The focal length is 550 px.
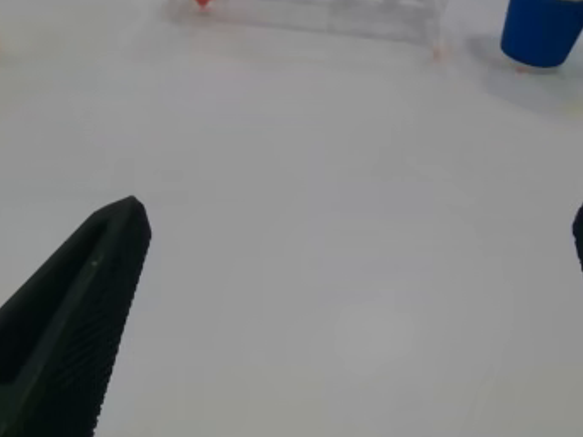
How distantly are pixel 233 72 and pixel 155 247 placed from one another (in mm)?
198

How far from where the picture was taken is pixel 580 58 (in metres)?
0.504

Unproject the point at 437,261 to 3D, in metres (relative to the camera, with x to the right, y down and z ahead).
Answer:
(0.082, 0.024, 0.304)

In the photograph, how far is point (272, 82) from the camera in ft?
1.434

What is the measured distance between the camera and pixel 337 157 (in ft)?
1.213

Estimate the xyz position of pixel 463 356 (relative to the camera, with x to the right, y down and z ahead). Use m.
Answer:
(0.082, 0.066, 0.258)

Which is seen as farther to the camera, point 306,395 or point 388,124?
point 388,124

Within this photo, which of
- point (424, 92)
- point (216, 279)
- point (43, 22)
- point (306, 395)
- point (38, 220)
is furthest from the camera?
point (43, 22)

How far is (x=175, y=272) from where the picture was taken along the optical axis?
288 mm

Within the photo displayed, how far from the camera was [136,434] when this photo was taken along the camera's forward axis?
0.733ft

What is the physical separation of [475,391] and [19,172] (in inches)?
11.24

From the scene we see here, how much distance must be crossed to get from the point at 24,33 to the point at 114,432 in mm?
375

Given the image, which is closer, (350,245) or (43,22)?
(350,245)

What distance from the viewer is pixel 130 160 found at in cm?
35.5

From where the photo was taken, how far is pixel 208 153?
1.197 feet

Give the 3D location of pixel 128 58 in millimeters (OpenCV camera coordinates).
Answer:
(-129, -127, 452)

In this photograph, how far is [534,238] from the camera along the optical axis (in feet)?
1.053

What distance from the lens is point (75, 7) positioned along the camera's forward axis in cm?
51.3

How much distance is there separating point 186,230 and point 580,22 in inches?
14.25

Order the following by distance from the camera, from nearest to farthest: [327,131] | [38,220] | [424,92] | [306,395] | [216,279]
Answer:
[306,395] → [216,279] → [38,220] → [327,131] → [424,92]

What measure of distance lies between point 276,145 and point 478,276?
0.159m

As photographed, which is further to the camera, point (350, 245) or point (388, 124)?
point (388, 124)

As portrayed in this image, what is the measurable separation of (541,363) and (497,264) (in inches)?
2.54
